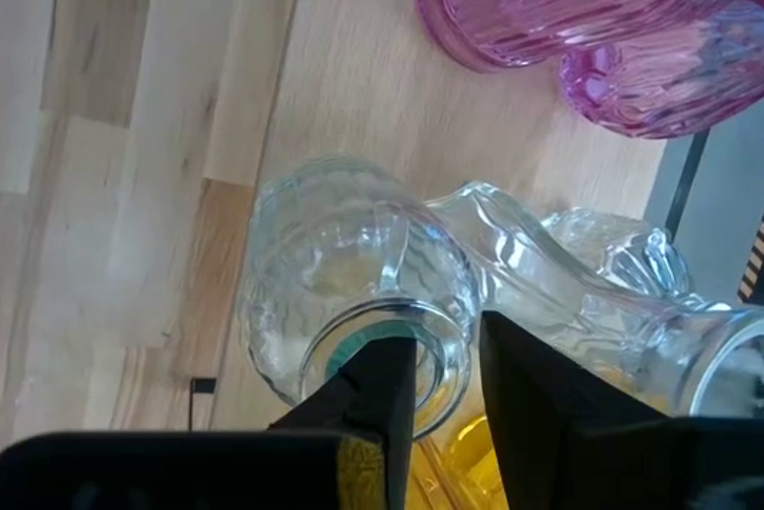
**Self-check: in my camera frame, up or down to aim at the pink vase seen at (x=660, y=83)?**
Up

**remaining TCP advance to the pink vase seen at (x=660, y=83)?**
7.7 cm

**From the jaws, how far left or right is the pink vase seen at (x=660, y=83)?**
8.0 cm to the right

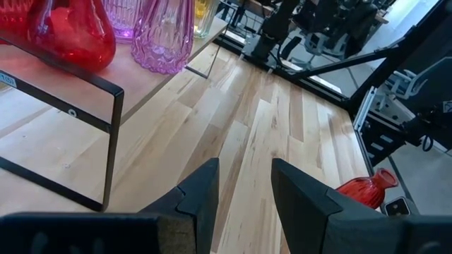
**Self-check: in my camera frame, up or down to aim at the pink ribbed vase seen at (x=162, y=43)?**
Up

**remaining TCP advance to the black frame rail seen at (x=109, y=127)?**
8.2 cm

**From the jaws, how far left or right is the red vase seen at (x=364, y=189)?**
22.8 cm to the right

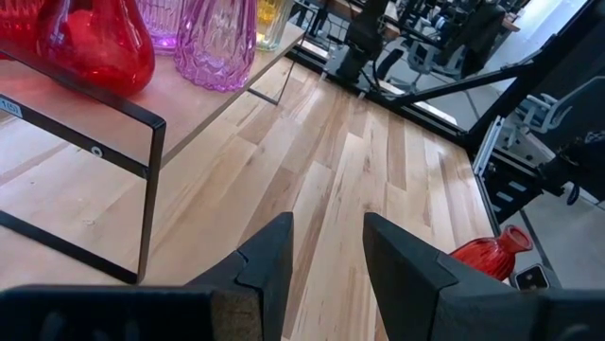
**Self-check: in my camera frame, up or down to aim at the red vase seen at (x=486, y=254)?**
Down

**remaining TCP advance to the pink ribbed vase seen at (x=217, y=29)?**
18.2 cm

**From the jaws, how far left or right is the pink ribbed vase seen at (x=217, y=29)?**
8.3 cm to the left

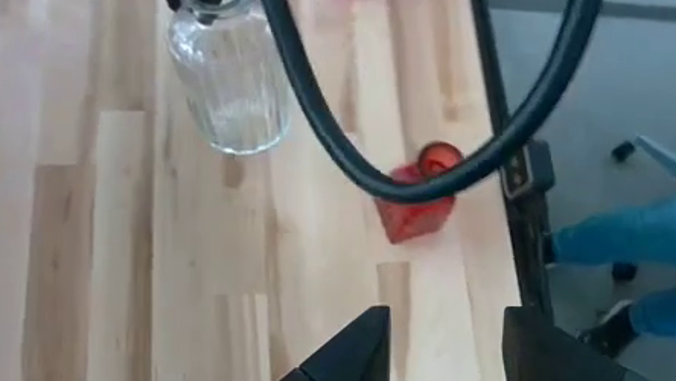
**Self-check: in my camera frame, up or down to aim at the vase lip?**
Up

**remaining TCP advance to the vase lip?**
17.0 cm

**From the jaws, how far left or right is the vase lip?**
9.8 cm to the left

